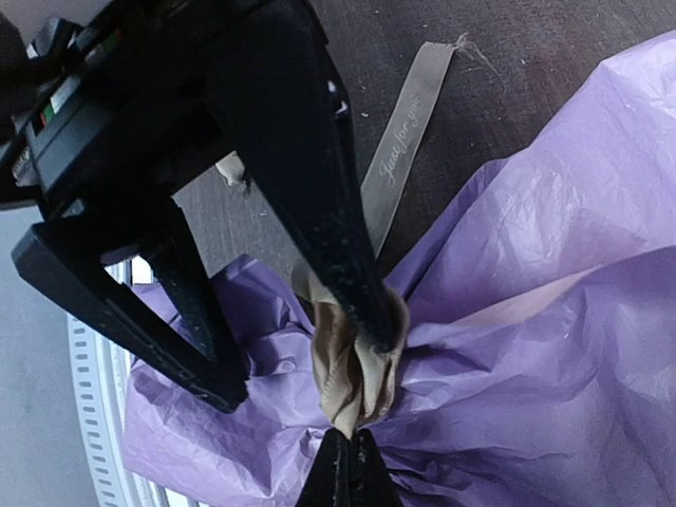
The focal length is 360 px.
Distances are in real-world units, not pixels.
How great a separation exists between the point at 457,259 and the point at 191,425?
9.8 centimetres

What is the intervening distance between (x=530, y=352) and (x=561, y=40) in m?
0.273

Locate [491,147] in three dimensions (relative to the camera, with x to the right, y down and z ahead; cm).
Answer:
(9.7, -6.8, 21.4)

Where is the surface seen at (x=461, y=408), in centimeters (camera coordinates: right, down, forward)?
(3.7, 5.0, 10.2)

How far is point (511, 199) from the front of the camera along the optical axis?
0.336 feet

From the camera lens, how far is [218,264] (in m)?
0.233

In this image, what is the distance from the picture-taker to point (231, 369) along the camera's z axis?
0.347 ft

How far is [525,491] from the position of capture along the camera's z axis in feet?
0.326

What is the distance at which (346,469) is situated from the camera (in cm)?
7.1

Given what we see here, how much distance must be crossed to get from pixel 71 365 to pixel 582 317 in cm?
35.3

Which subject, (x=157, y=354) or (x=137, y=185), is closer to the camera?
(x=157, y=354)

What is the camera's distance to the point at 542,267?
9.3cm

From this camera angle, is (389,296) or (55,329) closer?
(389,296)

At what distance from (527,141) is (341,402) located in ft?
0.688

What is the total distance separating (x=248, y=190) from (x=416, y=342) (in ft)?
0.585

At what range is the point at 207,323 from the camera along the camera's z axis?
0.108 meters

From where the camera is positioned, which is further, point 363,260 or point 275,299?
point 275,299

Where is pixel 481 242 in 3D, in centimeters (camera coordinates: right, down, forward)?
(4.2, -0.3, 10.4)

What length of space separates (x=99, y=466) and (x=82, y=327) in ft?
0.400

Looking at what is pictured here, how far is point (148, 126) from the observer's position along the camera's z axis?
6.5 centimetres

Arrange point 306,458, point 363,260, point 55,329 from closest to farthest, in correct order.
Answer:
1. point 363,260
2. point 306,458
3. point 55,329

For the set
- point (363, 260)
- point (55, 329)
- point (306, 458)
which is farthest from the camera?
point (55, 329)

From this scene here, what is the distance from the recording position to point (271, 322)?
113mm

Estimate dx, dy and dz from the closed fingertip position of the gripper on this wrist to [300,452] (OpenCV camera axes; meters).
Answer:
(-0.015, 0.007, 0.005)

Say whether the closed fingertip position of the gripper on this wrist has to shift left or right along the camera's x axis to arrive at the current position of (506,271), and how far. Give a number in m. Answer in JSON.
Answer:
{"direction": "right", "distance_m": 0.047}

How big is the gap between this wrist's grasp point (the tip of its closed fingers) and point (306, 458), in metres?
0.015

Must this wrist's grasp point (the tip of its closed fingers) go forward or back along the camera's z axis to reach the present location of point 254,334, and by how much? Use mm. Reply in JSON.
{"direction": "forward", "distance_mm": 22}
